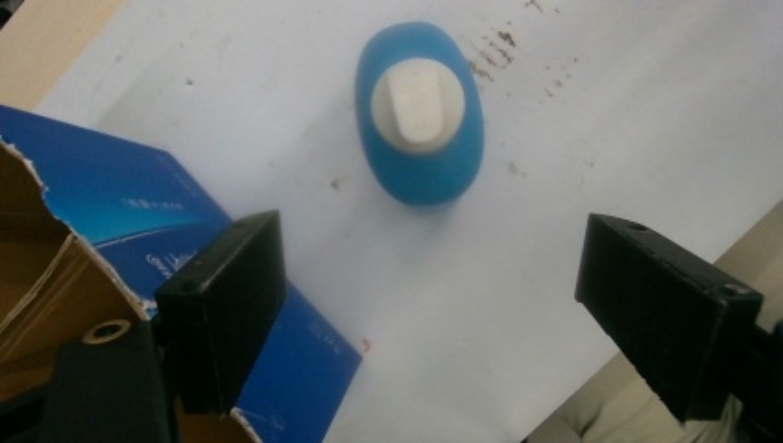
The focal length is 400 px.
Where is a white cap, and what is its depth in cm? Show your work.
Location: (416, 106)
Endpoints: (418, 59), (418, 154)
Size in pixels = 154 − 59 = 95 px
Real size ≈ 3.3 cm
Depth = focal length × real size / size in pixels = 400 × 3.3 / 95 = 13.9 cm
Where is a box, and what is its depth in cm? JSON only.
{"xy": [109, 216], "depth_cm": 20.6}
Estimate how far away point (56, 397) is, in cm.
5.3
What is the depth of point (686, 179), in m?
0.31
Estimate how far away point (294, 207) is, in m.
0.34
